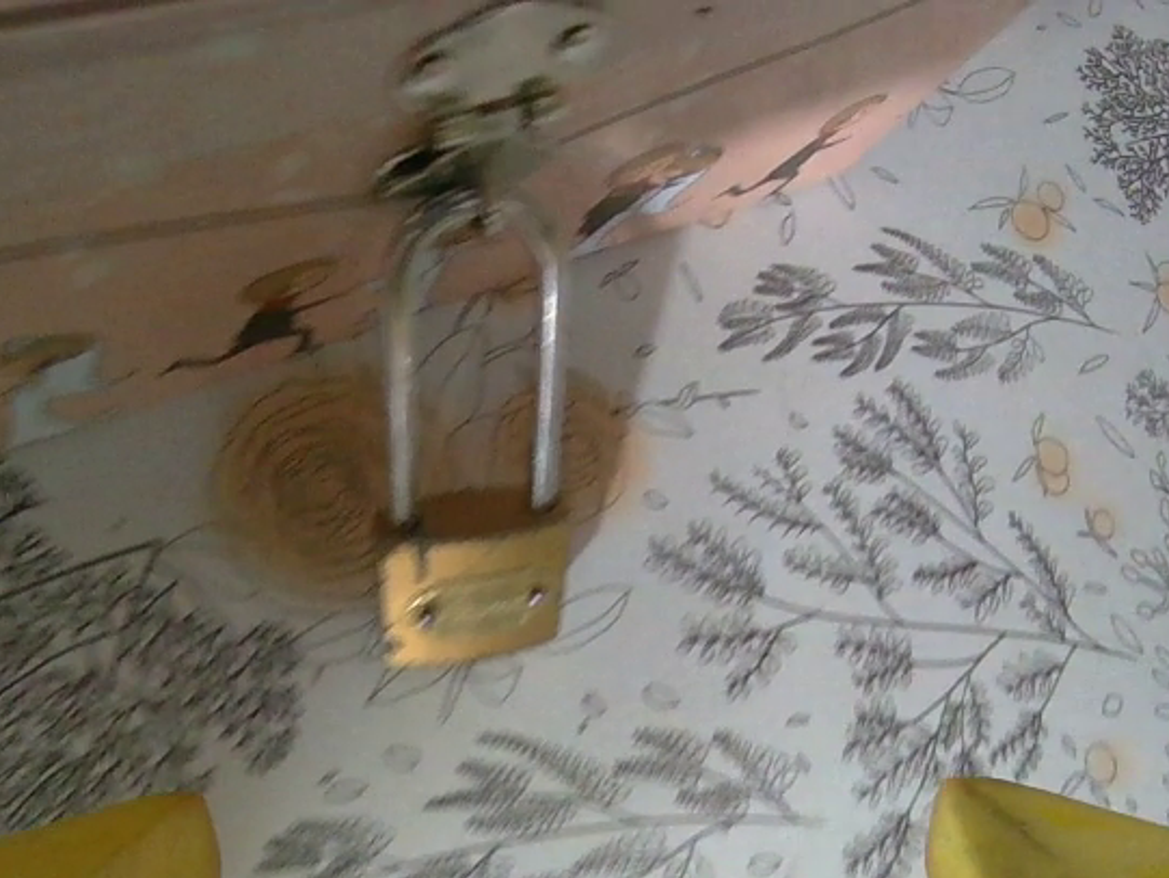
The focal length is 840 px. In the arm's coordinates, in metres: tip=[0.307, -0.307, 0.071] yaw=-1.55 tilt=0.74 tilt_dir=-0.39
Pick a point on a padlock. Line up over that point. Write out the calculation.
Padlock: pixel (474, 595)
Spot straight below the gripper: (464, 788)
Gap right in the image ≈ -0.003 m
Gap up in the image ≈ 0.030 m
Image right, in the arm's axes = (cos(yaw), sin(yaw)) = (cos(-1.55), sin(-1.55)) = (0.021, -1.000)
Image up, in the arm's axes = (-sin(yaw), cos(yaw)) = (1.000, 0.021)
Move = gap right × image right + gap up × image up = -0.003 × (0.021, -1.000) + 0.030 × (1.000, 0.021) = (0.030, 0.004) m
Target = tip + move = (0.307, -0.307) + (0.030, 0.004) = (0.337, -0.303) m
Length of the move = √(0.030² + 0.004²) = 0.030 m
Already lined up (within 0.02 m)? 0.030 ≥ 0.02, so no
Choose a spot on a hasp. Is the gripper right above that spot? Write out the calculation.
Hasp: pixel (487, 89)
Spot straight below the gripper: (464, 788)
Gap right in the image ≈ -0.015 m, ignoring height (the point only appears right of the landing spot because of the viewpoint)
Gap up in the image ≈ 0.074 m
Image right, in the arm's axes = (cos(yaw), sin(yaw)) = (cos(-1.55), sin(-1.55)) = (0.021, -1.000)
Image up, in the arm's axes = (-sin(yaw), cos(yaw)) = (1.000, 0.021)
Move = gap right × image right + gap up × image up = -0.015 × (0.021, -1.000) + 0.074 × (1.000, 0.021) = (0.074, 0.017) m
Target = tip + move = (0.307, -0.307) + (0.074, 0.017) = (0.381, -0.290) m
Length of the move = √(0.074² + 0.017²) = 0.076 m
Lined up (within 0.02 m)? 0.076 ≥ 0.02, so no
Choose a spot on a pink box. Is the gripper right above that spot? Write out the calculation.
Pink box: pixel (141, 176)
Spot straight below the gripper: (464, 788)
Gap right in the image ≈ -0.047 m
Gap up in the image ≈ 0.061 m
Image right, in the arm's axes = (cos(yaw), sin(yaw)) = (cos(-1.55), sin(-1.55)) = (0.021, -1.000)
Image up, in the arm's axes = (-sin(yaw), cos(yaw)) = (1.000, 0.021)
Move = gap right × image right + gap up × image up = -0.047 × (0.021, -1.000) + 0.061 × (1.000, 0.021) = (0.060, 0.048) m
Target = tip + move = (0.307, -0.307) + (0.060, 0.048) = (0.367, -0.259) m
Length of the move = √(0.060² + 0.048²) = 0.077 m
Lined up (within 0.02 m)? 0.077 ≥ 0.02, so no
